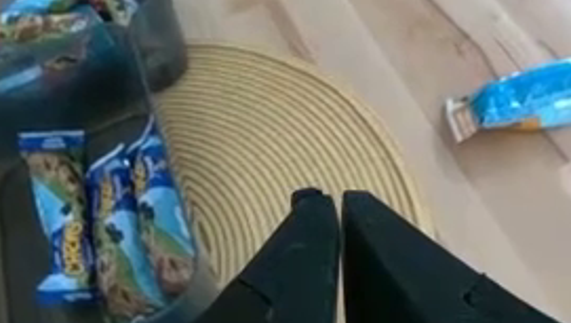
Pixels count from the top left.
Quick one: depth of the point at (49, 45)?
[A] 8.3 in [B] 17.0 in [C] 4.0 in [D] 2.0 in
[B] 17.0 in
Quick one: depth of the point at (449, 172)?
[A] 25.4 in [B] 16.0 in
[B] 16.0 in
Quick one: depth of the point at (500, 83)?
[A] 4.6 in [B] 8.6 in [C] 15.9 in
[C] 15.9 in
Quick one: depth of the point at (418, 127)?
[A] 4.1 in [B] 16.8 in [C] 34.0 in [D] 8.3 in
[B] 16.8 in
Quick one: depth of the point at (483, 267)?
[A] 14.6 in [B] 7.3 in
[A] 14.6 in
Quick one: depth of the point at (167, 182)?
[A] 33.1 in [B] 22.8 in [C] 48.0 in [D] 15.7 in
[D] 15.7 in
